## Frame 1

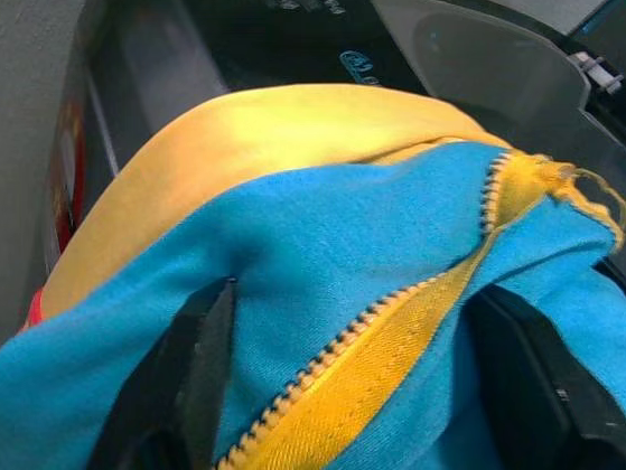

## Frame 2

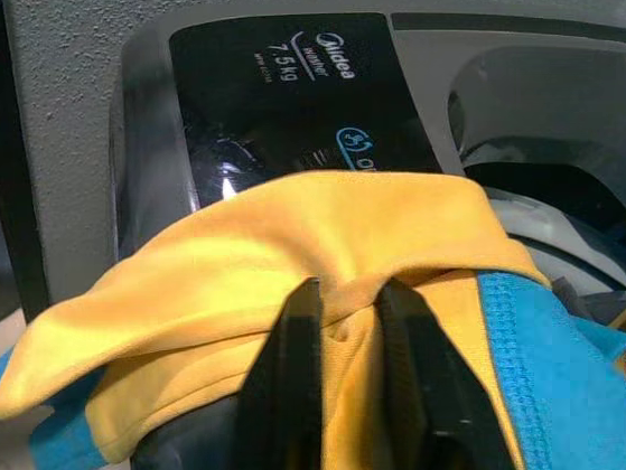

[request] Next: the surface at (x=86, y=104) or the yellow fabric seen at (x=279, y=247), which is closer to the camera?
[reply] yellow fabric seen at (x=279, y=247)
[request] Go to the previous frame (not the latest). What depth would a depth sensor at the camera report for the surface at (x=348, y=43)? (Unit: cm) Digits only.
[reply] 18.7
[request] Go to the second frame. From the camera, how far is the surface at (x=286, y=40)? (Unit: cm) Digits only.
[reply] 19.1
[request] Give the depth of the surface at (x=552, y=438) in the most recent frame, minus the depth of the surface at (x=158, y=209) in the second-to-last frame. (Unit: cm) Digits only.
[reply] -3.4
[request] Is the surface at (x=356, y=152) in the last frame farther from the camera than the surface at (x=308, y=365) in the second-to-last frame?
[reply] Yes.
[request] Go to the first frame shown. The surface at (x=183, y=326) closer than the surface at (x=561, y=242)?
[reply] Yes.
